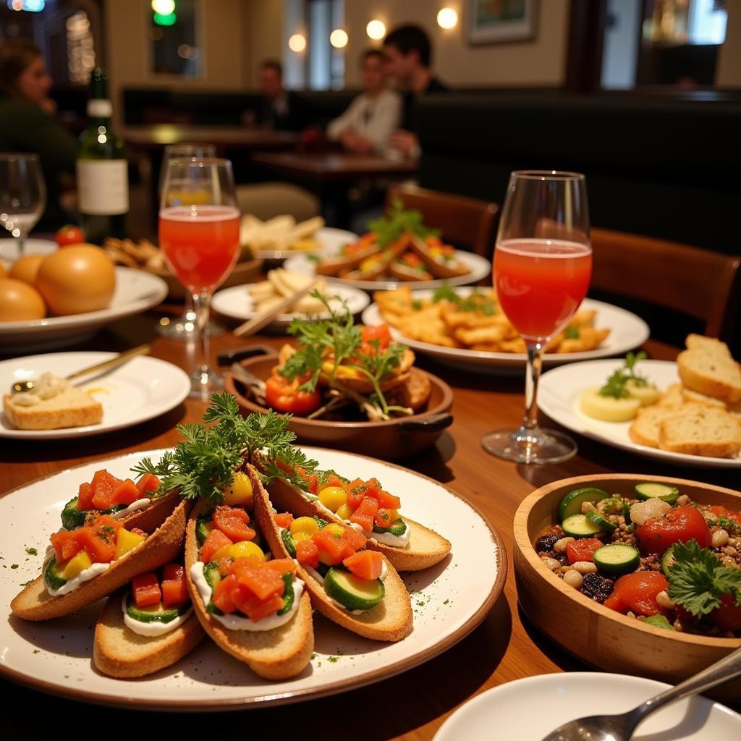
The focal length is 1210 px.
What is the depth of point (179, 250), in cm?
119.4
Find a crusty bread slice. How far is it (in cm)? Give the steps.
Position in the image: (398, 556)
Edge pixels: (268, 487), (442, 558)
Span in the image = sqrt((442 - 268)^2 + (558 - 487)^2) = 188 px
Actual span ≈ 12.2 cm
Depth = focal length * actual span / span in the image = 1210 * 12.2 / 188 = 78.5 cm
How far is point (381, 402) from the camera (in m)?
0.99
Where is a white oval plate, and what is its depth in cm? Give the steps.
Position in the image: (498, 362)
Edge pixels: (367, 324), (649, 333)
Span in the image = sqrt((649 - 367)^2 + (333 - 324)^2) = 282 px
Actual span ≈ 29.4 cm
Depth = focal length * actual span / span in the image = 1210 * 29.4 / 282 = 126.1 cm
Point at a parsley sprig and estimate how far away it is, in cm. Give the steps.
Position in the image: (224, 451)
Edge pixels: (139, 475), (291, 432)
Span in the image = sqrt((291 - 139)^2 + (475 - 432)^2) = 158 px
Actual span ≈ 10.3 cm
Depth = focal length * actual span / span in the image = 1210 * 10.3 / 158 = 78.9 cm
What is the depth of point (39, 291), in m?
1.29
